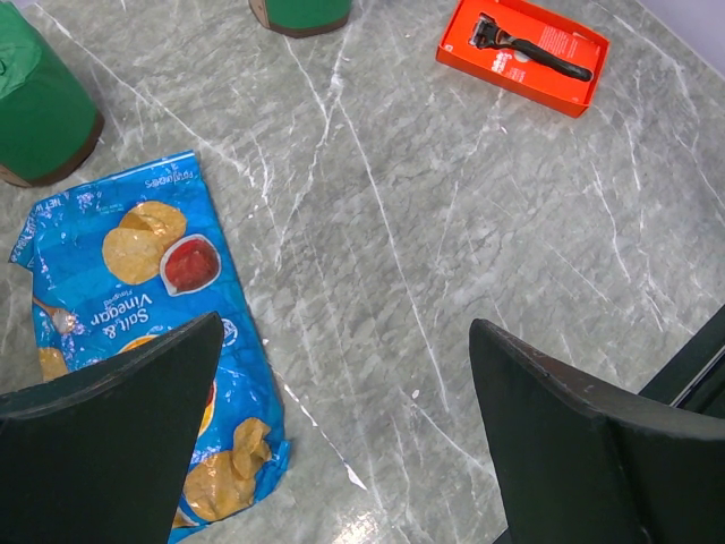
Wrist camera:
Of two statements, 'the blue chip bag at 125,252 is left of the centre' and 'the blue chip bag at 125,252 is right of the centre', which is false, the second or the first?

The second.

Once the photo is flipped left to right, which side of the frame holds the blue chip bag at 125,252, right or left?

Right.

